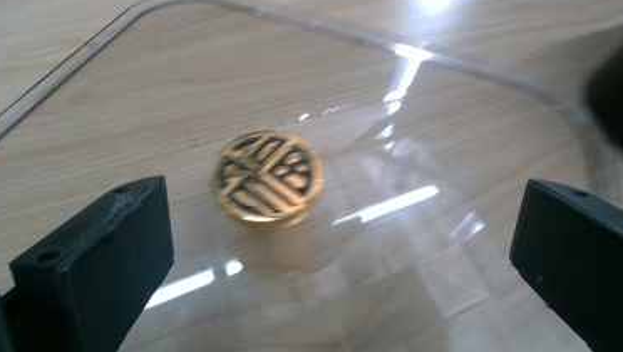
The gold knob at (267, 178) lies at roughly 108 millimetres from the camera.
Relative to the camera, the point at (220, 101) sits at a depth of 171 millimetres.
The distance separating the gold knob at (267, 178) and the point at (468, 81) is roughly 134 millimetres.
